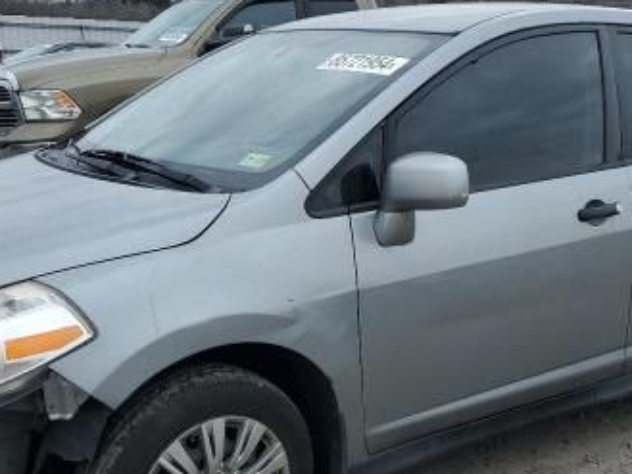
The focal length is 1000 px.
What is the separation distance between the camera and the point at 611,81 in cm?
386

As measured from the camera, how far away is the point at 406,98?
3285mm

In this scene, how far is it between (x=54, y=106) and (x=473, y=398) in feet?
17.4

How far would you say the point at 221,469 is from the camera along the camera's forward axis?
114 inches

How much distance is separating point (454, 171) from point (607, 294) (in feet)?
3.53

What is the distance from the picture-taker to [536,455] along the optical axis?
4.01m

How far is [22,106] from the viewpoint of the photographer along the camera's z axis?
7789 millimetres

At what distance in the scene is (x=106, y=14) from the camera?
172 feet

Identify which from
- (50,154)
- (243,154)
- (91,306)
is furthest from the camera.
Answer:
(50,154)

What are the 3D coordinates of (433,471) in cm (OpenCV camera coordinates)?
(46, 92, 387)

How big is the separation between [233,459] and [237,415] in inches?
5.6

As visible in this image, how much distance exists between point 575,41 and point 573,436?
1.66 metres

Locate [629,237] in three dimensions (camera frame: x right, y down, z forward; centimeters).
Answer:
(119, 0, 374)

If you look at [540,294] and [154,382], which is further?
[540,294]

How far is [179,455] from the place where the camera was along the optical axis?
2.79m

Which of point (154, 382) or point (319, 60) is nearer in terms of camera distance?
point (154, 382)

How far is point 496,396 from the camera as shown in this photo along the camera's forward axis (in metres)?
3.50

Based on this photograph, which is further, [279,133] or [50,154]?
[50,154]

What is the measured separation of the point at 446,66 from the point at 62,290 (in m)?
1.52

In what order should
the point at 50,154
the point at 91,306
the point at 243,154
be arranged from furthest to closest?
the point at 50,154 > the point at 243,154 > the point at 91,306

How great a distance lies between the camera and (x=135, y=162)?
3.51 metres

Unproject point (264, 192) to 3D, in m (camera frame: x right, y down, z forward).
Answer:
(-0.16, -0.13, 3.04)

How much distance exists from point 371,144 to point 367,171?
89 millimetres
